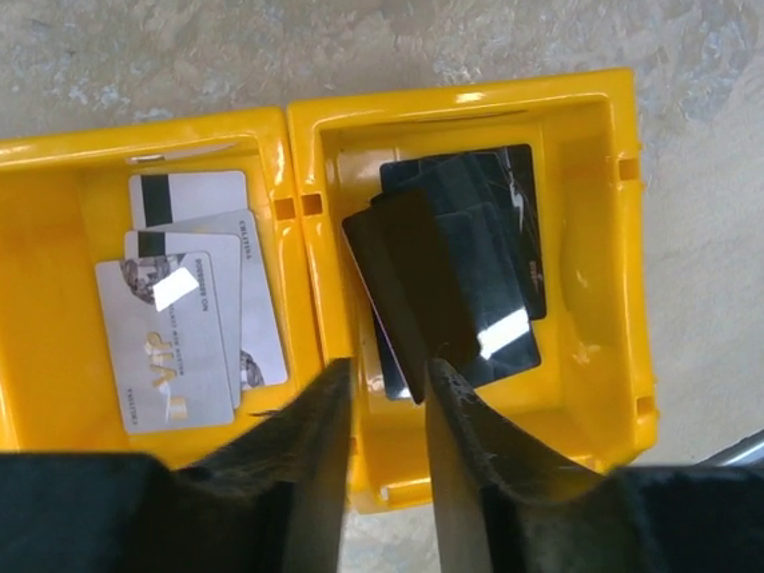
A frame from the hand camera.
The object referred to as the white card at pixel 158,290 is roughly 3 in long.
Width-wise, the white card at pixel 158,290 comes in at 2 in.
